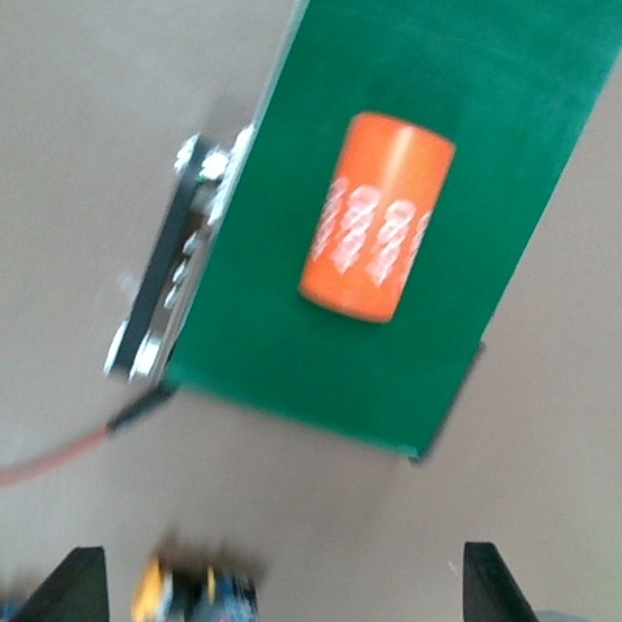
[request] Find the distance between the orange cylinder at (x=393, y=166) and the camera. (in centimeters) Digits only.
[reply] 25.5
[request] distance left right from fingers to the orange cylinder in centimeters? Digits only. Count left as positive.
[reply] -3.8
